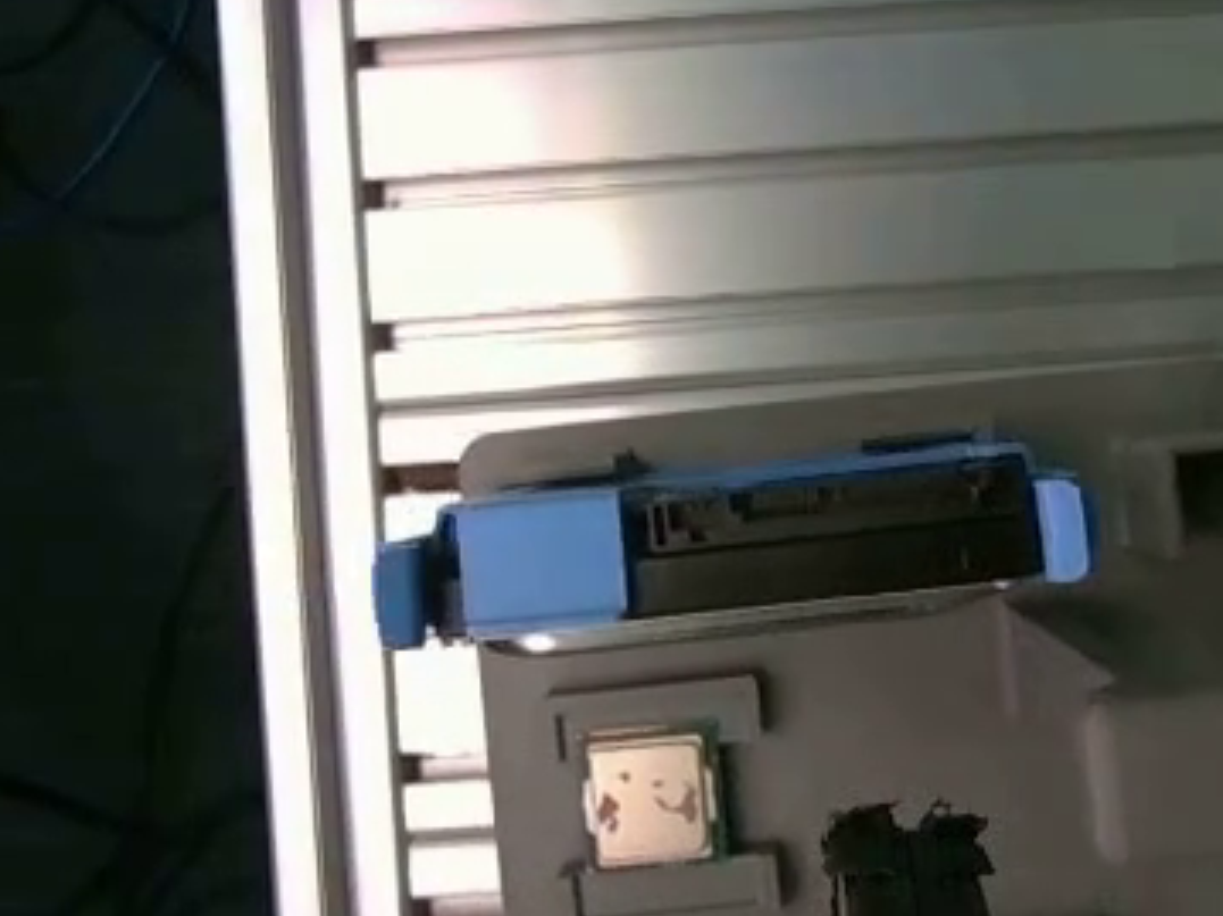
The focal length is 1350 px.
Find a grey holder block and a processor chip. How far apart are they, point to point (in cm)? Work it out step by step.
Grey holder block: at (744, 880), depth ≈ 35.3 cm
Processor chip: at (652, 784), depth ≈ 35.0 cm
Gap in the image plane ≈ 3.5 cm
Depth gap = 35.3 − 35.0 = 0.3 cm
Straight-line distance = √(gap in the image plane² + depth gap²) = √(3.5² + 0.3²) = 3.5 cm
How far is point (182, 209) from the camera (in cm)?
118.8
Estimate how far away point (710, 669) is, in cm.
36.2
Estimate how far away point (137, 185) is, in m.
1.187
